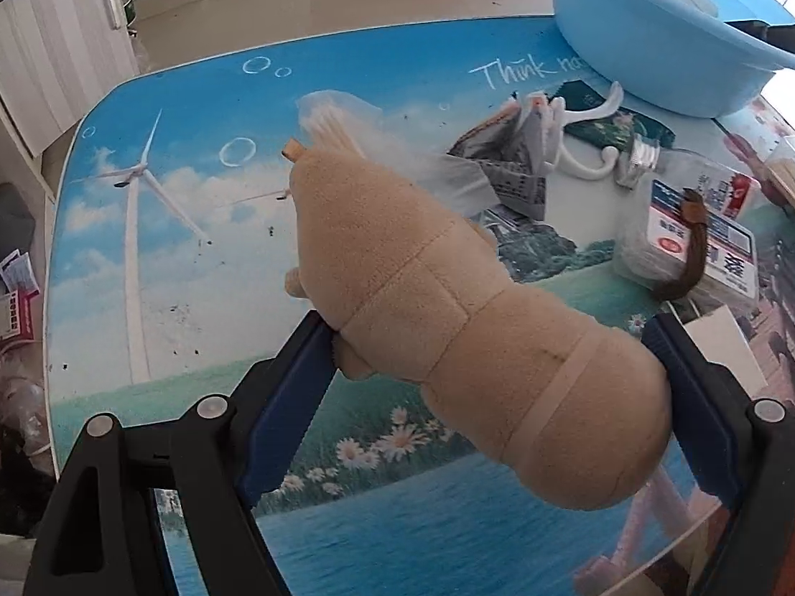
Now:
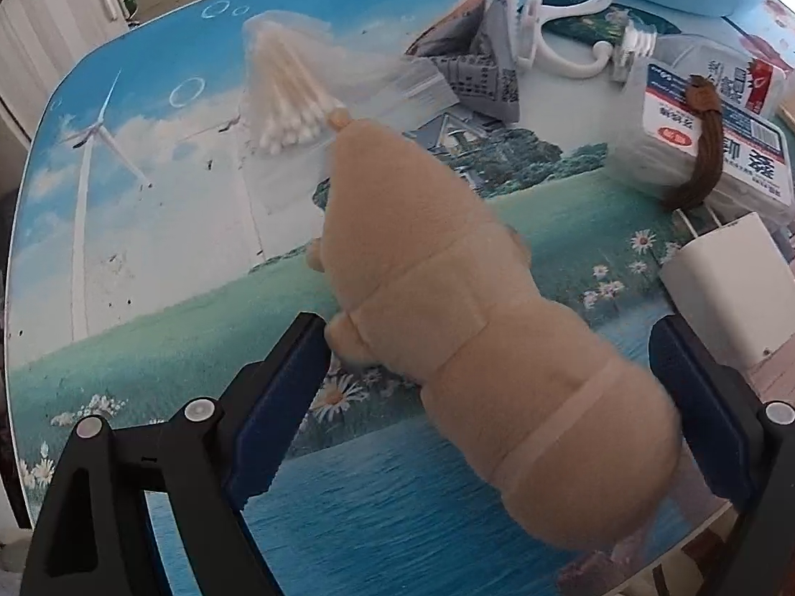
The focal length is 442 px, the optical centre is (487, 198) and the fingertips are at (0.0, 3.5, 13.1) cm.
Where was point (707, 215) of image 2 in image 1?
[689, 306]
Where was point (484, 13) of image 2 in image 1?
[520, 121]
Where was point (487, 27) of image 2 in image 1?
[525, 138]
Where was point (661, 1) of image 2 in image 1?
[660, 102]
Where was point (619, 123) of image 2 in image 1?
[626, 228]
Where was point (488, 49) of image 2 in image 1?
[526, 158]
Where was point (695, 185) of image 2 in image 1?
[681, 283]
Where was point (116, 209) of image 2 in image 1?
[173, 260]
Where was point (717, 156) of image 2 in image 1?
[701, 261]
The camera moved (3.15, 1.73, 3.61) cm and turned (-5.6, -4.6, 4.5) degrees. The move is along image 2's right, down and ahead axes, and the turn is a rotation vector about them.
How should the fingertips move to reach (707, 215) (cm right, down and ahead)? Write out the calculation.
In image 1: (689, 306)
Lens distortion: too large to triangulate
Depth ≈ 14.5 cm
Right of the camera ≈ 7.9 cm
Down from the camera ≈ 0.6 cm
Offset = (right, down, depth) − fingertips = (7.9, 0.6, 14.5) − (0.0, 3.5, 13.1) = (7.9, -2.9, 1.4) cm
Between the fingers? no
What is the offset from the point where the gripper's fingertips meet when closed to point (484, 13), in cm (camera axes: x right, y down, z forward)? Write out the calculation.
In image 1: (520, 121)
Lens distortion: small
With the camera's turn undone = (520, 121) rotated by (5.6, 4.6, -4.5) degrees = (549, 71)
Shift in x = 549 − 484 = 65 px
Pixels from centre = 549 − 487 = 62 px
Depth = (focal length × move right − pixels from centre × move ahead) ÷ shift = (442 × 3.15 − 62 × 3.61) ÷ 65 = (1392.3 − 223.82) ÷ 65 = 1168.48 ÷ 65 = 18.0 cm
Right of the camera ≈ -0.2 cm
Down from the camera ≈ -8.0 cm
Offset = (right, down, depth) − fingertips = (-0.2, -8.0, 18.0) − (0.0, 3.5, 13.1) = (-0.2, -11.5, 4.9) cm
Between the fingers? no
